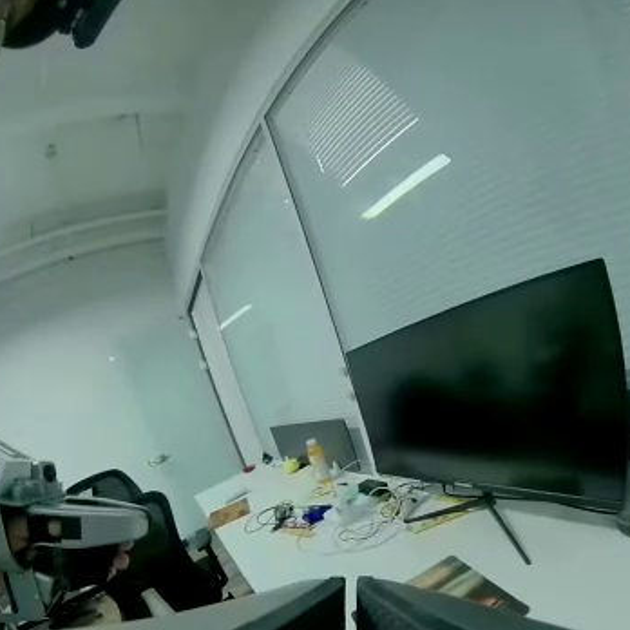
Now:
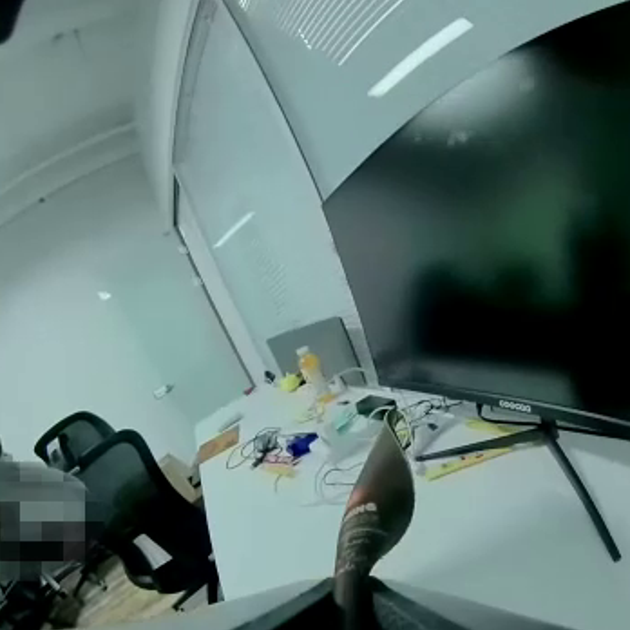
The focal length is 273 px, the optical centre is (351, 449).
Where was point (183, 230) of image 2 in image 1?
[196, 318]
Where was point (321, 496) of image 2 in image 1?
[338, 548]
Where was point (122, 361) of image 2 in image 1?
[122, 425]
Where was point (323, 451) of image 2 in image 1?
[336, 518]
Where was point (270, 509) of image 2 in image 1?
[298, 559]
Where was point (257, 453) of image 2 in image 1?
[275, 520]
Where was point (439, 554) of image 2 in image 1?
[424, 572]
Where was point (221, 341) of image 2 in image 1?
[218, 420]
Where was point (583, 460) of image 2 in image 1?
[511, 515]
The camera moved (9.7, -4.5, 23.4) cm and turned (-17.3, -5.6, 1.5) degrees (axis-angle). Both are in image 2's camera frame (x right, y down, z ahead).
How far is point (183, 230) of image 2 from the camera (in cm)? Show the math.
Match in image 1: (196, 318)
Lens distortion: too large to triangulate
Depth by eye ~ 186.4 cm
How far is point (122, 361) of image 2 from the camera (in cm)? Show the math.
Match in image 1: (122, 425)
Lens distortion: too large to triangulate
Depth by eye ~ 216.9 cm
